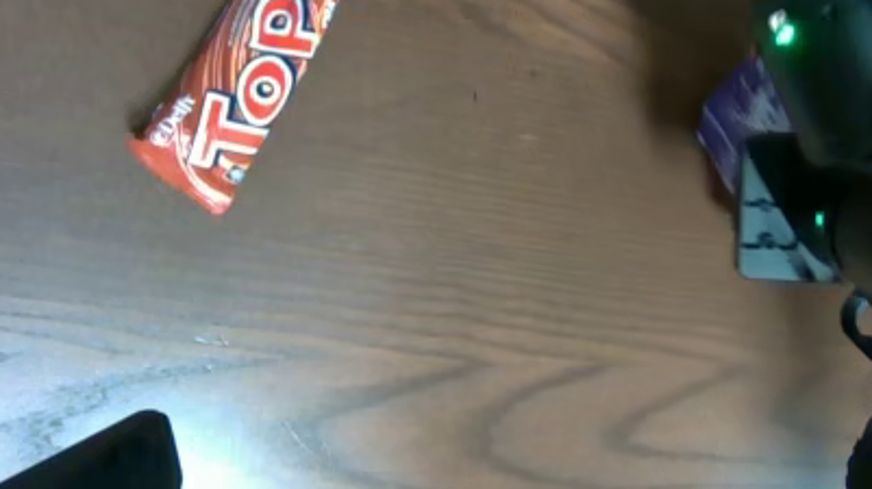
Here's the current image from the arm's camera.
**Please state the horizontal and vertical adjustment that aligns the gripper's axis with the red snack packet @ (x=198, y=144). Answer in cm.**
It's 13.4 centimetres left and 3.8 centimetres down in the gripper's frame.

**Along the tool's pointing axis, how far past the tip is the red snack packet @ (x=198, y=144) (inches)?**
Something like 8.3 inches.

